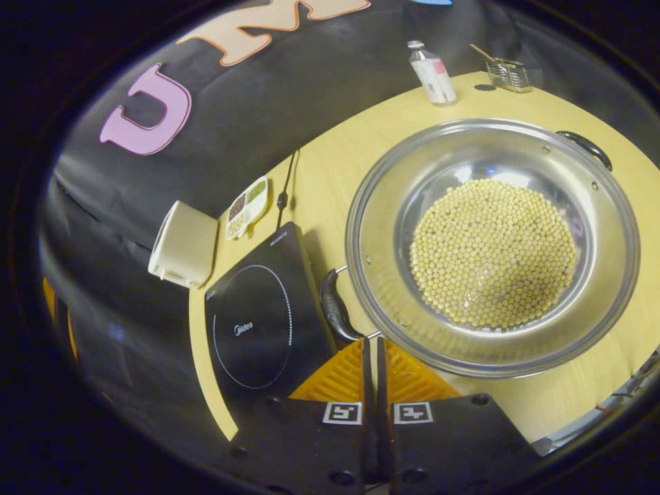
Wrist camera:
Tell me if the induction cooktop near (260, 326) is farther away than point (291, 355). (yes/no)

yes

